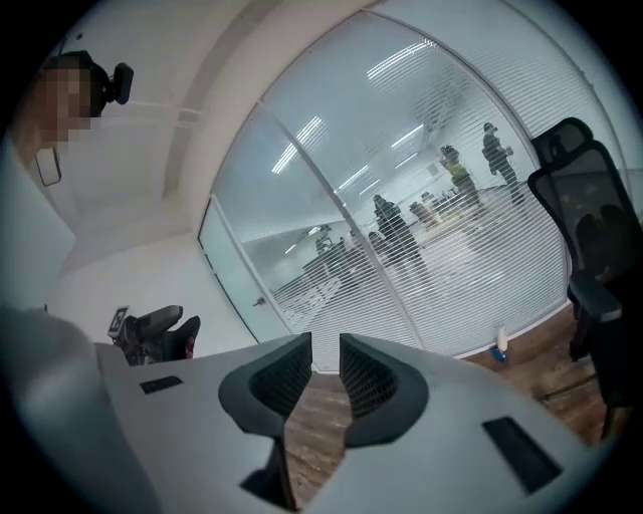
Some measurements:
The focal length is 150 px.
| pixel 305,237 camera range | 89 cm |
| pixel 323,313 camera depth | 101 cm |
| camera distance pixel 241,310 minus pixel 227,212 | 42 cm |
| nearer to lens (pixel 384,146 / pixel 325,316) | pixel 384,146 |
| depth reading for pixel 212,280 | 166 cm |
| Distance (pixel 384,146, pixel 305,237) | 63 cm |
